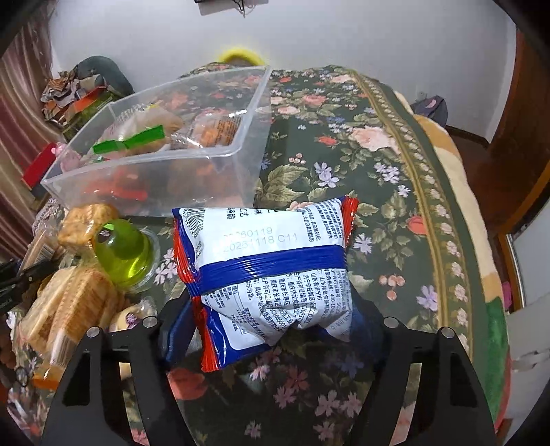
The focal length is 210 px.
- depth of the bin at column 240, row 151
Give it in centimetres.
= 10.6
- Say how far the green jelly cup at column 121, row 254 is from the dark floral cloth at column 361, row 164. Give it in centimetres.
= 21.8
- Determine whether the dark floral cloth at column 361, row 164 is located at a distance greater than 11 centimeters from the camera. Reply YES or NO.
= YES
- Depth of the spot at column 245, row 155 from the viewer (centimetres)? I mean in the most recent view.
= 12.0
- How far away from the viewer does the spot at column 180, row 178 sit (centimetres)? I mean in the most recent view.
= 12.2
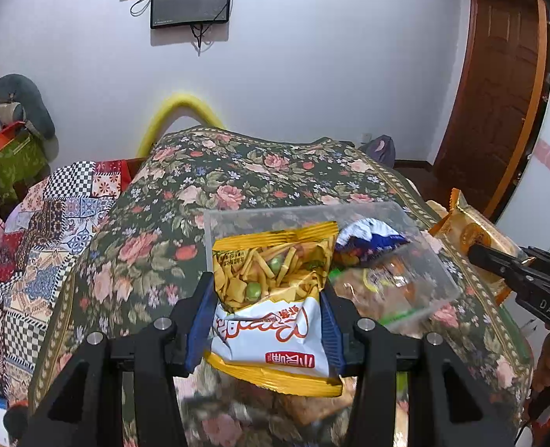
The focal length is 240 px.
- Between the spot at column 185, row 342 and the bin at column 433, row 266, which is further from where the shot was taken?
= bin at column 433, row 266
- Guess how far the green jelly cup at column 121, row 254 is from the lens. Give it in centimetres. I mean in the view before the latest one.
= 12.9
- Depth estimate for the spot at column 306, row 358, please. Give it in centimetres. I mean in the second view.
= 8.3
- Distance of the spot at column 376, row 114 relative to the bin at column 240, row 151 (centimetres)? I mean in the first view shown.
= 25.3
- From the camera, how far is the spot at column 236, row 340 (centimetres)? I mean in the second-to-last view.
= 8.2
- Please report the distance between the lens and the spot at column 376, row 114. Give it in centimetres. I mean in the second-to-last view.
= 24.6
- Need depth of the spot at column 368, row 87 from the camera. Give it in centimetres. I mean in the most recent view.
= 137.7
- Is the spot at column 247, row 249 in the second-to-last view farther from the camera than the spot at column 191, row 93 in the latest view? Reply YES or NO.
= NO
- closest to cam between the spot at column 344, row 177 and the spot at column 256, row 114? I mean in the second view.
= spot at column 344, row 177
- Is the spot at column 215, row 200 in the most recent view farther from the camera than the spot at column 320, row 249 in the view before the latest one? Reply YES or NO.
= YES
